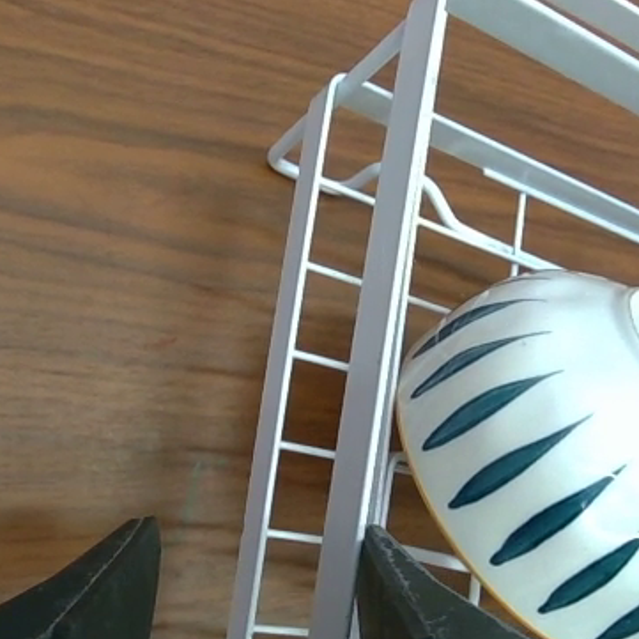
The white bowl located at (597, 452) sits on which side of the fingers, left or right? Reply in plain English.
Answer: The lateral correction needed for the white bowl located at (597, 452) is to the right.
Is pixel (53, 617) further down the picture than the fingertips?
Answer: Yes.
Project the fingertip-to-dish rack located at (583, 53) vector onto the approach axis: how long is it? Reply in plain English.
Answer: To be level with the dish rack located at (583, 53), the gripper must still advance 0.102 metres.
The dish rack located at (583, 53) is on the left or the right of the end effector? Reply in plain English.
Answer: The dish rack located at (583, 53) is positioned to the gripper's right.
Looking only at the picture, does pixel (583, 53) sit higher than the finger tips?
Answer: Yes.
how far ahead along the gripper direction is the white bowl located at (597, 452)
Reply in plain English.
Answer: The remaining forward travel before the fingers are even with the white bowl located at (597, 452) is 0.011 metres.
